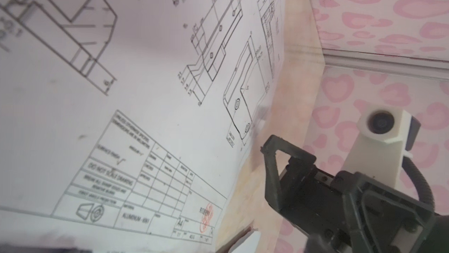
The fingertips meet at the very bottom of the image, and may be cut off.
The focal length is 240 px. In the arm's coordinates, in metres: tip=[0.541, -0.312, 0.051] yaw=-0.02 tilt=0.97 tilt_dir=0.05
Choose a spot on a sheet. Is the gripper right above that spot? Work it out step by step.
Sheet: at (76, 31)
Where the gripper would land: (129, 208)
Error right in the picture ~ -0.013 m
Error up in the picture ~ 0.077 m
Picture right, in the arm's axes = (cos(yaw), sin(yaw)) = (cos(-0.02), sin(-0.02)) = (1.000, -0.020)
Picture up, in the arm's axes = (-sin(yaw), cos(yaw)) = (0.020, 1.000)
Move = error right * picture right + error up * picture up = -0.013 * (1.000, -0.020) + 0.077 * (0.020, 1.000) = (-0.011, 0.077) m
New position = tip + move = (0.541, -0.312) + (-0.011, 0.077) = (0.530, -0.235) m
Distance to move = sqrt((-0.011)**2 + 0.077**2) = 0.078 m
Lined up (within 0.02 m)? 0.078 >= 0.02, so no
